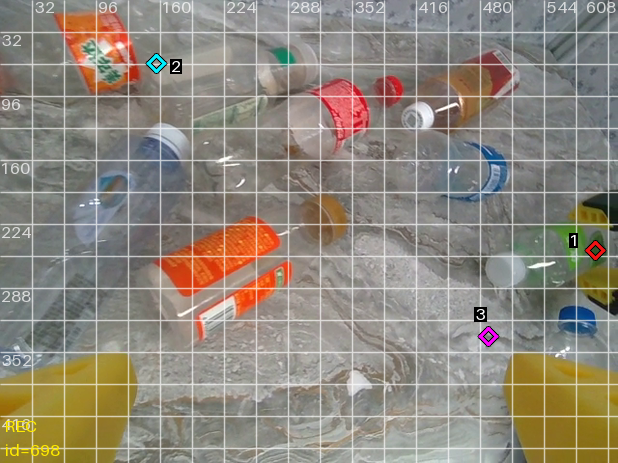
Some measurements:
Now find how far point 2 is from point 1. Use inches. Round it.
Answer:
Just about 18 inches.
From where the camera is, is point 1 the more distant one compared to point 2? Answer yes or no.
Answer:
yes
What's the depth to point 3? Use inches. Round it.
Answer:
Depth: 14 inches.
